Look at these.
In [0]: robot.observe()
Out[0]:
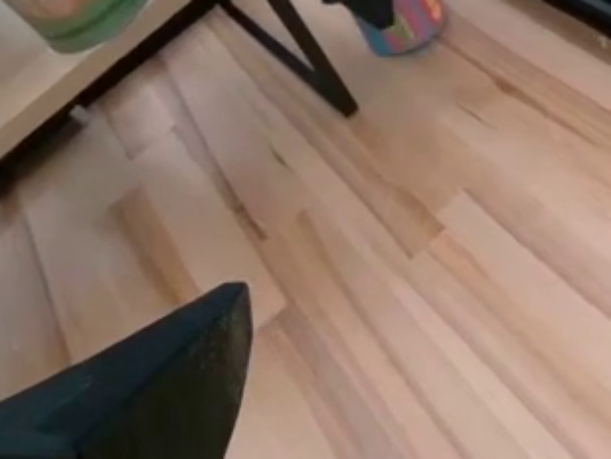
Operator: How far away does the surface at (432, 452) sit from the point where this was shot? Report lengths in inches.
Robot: 12
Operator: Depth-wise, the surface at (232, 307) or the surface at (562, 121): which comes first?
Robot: surface at (232, 307)
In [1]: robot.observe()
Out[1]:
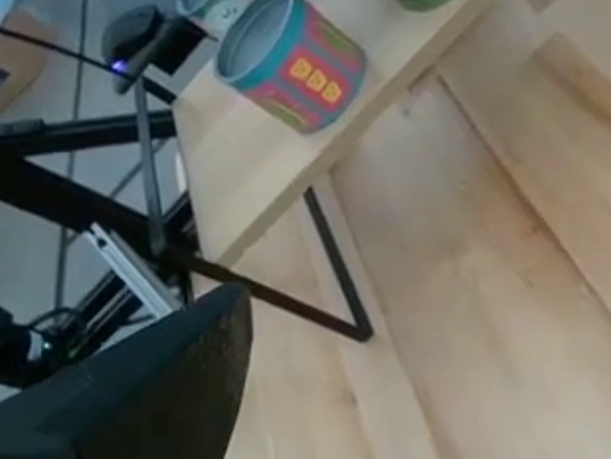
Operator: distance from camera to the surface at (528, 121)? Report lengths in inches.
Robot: 18
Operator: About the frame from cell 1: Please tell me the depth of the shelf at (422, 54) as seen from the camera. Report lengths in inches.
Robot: 13
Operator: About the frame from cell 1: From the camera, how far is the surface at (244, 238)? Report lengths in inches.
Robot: 15
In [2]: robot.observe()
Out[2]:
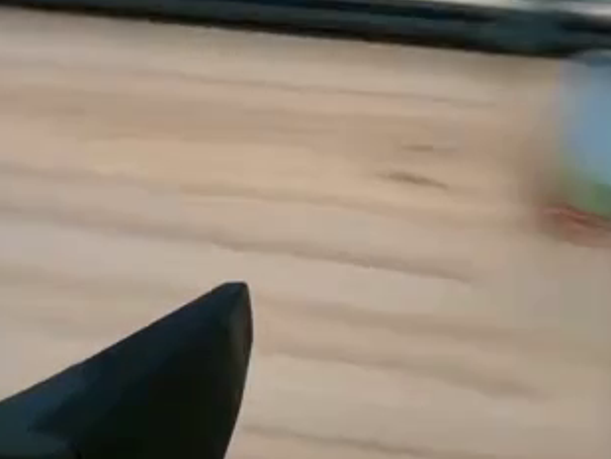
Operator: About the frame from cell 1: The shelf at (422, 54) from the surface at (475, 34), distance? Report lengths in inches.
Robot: 9
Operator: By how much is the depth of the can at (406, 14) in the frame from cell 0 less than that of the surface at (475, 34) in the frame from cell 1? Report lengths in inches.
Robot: 5
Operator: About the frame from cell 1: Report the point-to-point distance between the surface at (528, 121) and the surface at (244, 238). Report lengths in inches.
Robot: 9
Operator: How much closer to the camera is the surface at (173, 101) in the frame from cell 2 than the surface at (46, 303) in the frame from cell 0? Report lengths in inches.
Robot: 3
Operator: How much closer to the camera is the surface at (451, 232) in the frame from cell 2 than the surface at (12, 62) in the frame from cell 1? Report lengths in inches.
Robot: 172
